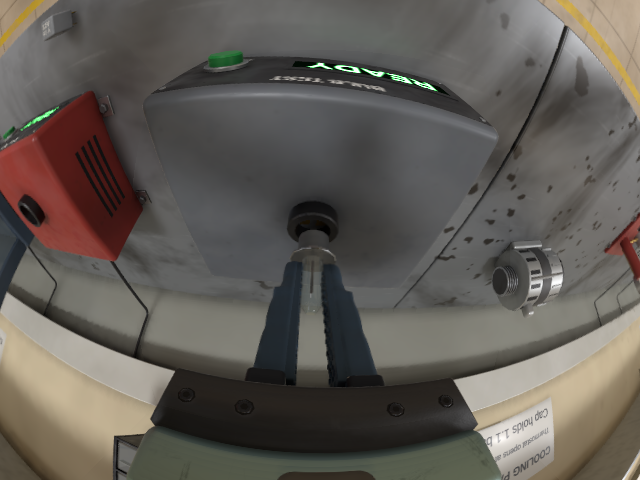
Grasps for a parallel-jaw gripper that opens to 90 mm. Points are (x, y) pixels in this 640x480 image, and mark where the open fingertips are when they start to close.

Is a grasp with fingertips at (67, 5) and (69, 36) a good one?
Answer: Yes

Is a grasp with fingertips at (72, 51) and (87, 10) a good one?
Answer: No

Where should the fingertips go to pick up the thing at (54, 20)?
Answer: [[60, 41], [75, 0]]

